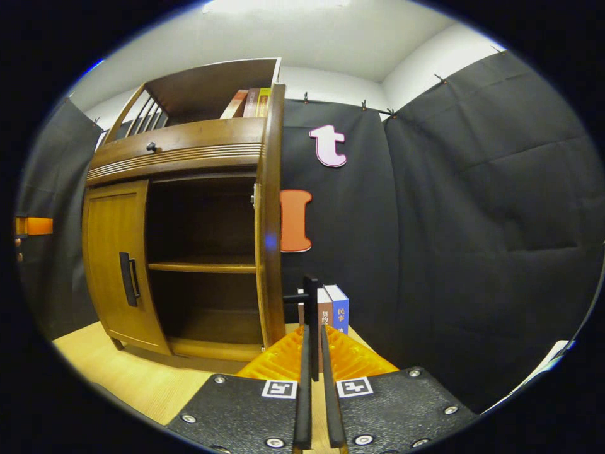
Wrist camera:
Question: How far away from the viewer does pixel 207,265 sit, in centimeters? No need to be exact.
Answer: 41 centimeters

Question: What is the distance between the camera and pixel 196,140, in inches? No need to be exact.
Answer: 15 inches

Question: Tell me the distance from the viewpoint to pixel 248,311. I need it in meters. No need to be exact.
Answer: 0.76 meters

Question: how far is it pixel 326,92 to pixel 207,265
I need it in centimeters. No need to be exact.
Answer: 201 centimeters

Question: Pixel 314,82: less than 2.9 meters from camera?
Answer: Yes

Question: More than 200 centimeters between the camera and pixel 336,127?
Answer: No

